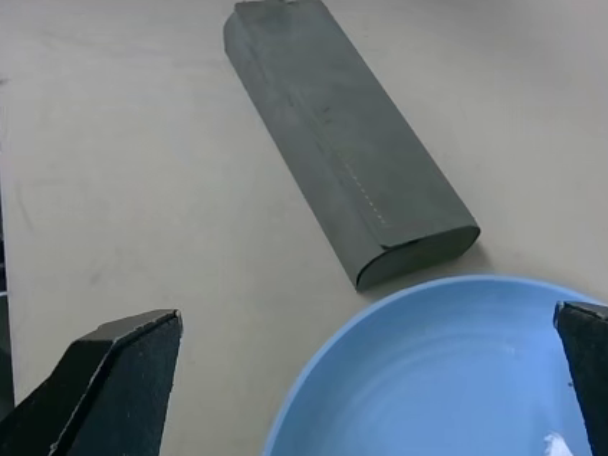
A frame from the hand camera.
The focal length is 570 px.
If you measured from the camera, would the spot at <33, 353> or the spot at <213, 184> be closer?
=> spot at <33, 353>
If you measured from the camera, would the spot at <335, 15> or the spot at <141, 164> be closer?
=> spot at <141, 164>
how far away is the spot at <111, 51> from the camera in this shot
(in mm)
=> 280
